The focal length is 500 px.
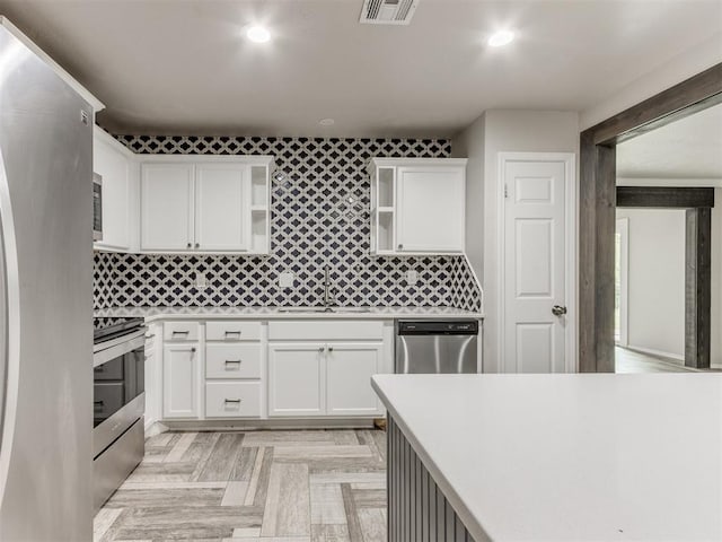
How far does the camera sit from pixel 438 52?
265 centimetres

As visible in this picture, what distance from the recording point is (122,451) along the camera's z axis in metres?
2.71

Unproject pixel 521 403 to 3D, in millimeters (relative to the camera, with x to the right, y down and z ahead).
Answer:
(357, 294, 1107)

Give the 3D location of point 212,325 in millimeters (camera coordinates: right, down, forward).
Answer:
(-1089, 402, 3662)

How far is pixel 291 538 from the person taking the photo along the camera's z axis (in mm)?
2184

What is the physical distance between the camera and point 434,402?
1.11 meters

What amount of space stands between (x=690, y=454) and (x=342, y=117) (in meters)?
3.37

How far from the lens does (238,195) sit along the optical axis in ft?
12.9

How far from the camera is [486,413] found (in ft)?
3.34

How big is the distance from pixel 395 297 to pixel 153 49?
2659 millimetres

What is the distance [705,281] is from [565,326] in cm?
429

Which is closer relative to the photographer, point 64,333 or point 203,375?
point 64,333

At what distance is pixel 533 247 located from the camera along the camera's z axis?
3631 mm

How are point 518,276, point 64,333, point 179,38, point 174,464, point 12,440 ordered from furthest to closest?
point 518,276 > point 174,464 > point 179,38 > point 64,333 > point 12,440

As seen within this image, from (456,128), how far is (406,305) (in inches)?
61.0

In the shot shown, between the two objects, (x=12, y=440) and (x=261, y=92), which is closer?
(x=12, y=440)

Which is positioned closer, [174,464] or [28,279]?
[28,279]

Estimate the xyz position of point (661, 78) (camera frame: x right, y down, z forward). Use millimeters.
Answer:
(1710, -1094, 2836)

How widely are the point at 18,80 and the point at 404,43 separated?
1.82 meters

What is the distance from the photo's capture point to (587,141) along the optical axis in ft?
11.8

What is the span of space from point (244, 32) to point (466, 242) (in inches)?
91.7

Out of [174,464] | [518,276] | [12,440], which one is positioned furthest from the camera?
[518,276]

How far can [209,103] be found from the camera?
3418 millimetres
